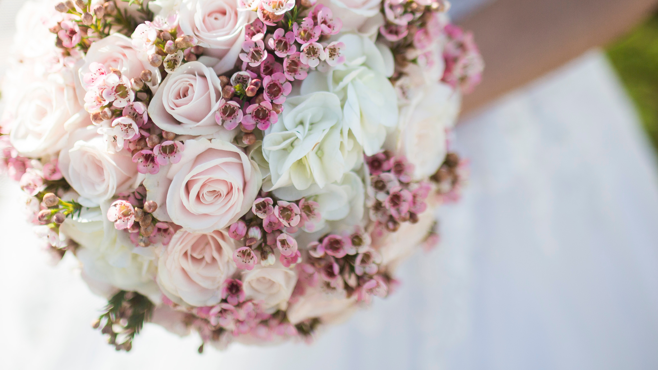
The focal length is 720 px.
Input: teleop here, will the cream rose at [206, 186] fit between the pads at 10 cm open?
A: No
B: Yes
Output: B
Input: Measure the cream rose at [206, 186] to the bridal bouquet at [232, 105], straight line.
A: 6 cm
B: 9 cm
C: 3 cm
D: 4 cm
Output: D
